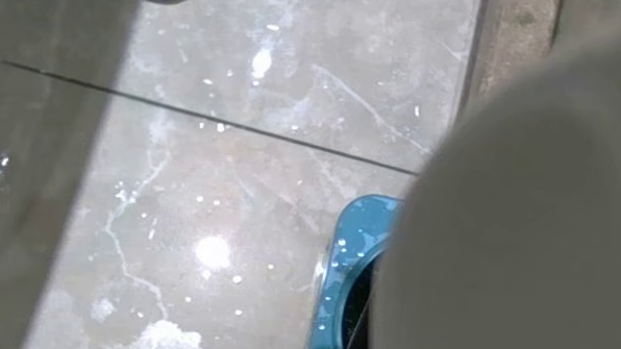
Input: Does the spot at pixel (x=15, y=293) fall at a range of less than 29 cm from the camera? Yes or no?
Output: no
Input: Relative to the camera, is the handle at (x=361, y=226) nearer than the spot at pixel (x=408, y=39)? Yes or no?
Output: yes
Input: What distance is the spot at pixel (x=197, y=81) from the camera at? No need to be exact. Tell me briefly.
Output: 47 cm.
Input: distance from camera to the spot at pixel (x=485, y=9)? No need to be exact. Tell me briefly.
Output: Roughly 47 cm from the viewpoint.
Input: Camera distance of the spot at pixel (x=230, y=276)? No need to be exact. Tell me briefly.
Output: 46 cm, roughly.
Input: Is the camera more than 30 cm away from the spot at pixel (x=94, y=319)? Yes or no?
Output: yes
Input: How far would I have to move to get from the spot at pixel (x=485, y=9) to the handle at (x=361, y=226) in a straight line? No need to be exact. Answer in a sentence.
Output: They're about 26 cm apart.
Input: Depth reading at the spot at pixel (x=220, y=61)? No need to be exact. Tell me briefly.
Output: Roughly 48 cm from the viewpoint.
